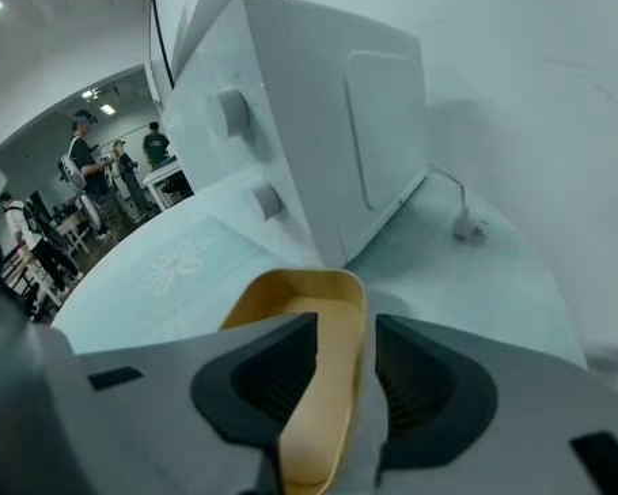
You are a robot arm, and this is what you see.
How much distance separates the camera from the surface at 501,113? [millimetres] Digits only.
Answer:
208
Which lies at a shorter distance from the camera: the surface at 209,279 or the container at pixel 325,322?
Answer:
container at pixel 325,322
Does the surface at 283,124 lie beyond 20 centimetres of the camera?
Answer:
no
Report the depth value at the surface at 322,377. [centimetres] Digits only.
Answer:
15.2
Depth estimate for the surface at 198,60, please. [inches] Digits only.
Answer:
5.1
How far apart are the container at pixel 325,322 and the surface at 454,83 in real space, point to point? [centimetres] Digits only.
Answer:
43.9
